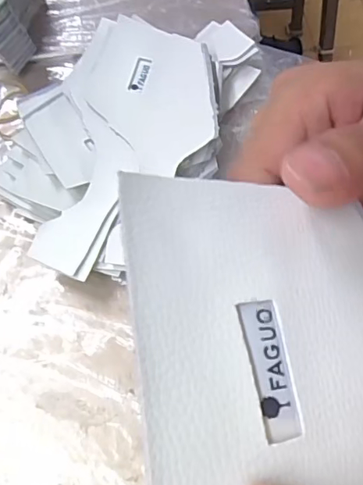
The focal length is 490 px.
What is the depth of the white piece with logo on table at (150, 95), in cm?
39.5
